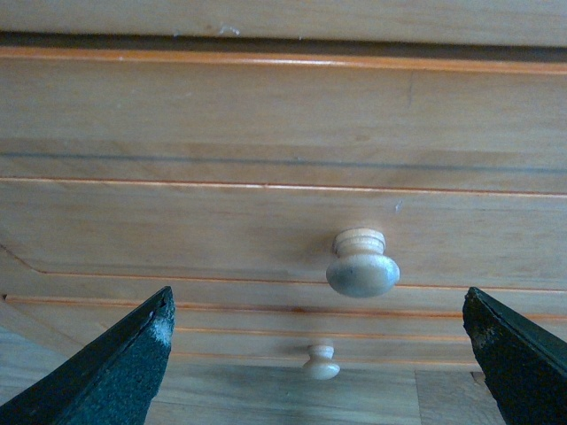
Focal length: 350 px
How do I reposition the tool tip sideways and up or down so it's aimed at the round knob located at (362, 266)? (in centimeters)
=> right 1.7 cm; up 0.0 cm
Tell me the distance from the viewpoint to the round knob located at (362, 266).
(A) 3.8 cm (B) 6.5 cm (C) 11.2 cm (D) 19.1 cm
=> (C)
